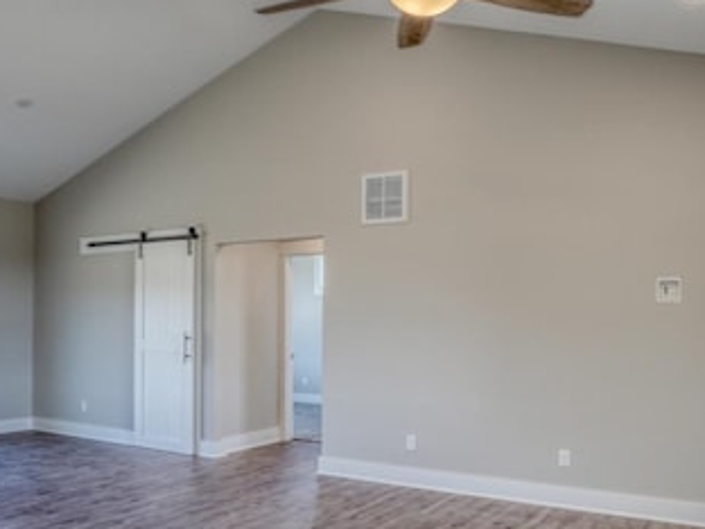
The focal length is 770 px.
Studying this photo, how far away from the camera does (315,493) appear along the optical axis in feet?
19.5

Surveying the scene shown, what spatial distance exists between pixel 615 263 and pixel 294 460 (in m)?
3.48

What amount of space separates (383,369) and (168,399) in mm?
2545

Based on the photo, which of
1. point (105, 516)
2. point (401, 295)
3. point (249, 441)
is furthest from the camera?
point (249, 441)

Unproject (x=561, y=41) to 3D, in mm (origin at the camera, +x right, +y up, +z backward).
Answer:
(1516, 1624, -5837)

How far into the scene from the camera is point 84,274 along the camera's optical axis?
852 cm

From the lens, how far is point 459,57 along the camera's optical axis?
6.22 meters

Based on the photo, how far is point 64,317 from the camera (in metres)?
8.68

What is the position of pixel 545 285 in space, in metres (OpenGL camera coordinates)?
(1.42, -0.17, -5.81)

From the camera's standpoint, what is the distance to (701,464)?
5.26 metres

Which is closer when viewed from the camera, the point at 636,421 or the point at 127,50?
the point at 636,421

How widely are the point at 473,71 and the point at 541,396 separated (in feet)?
8.41

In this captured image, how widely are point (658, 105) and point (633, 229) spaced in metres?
0.86

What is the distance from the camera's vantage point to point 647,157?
5525mm

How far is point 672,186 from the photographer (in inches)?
214

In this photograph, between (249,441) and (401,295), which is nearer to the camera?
(401,295)

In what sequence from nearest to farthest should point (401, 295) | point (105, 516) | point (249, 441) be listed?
point (105, 516) → point (401, 295) → point (249, 441)

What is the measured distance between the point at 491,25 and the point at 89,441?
5837 millimetres

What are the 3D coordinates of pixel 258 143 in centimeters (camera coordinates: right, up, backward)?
(-89, 113, -720)

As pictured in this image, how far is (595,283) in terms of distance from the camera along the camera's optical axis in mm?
5647

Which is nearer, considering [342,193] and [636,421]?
[636,421]

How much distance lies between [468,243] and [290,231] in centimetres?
172

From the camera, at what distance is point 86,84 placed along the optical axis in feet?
22.5
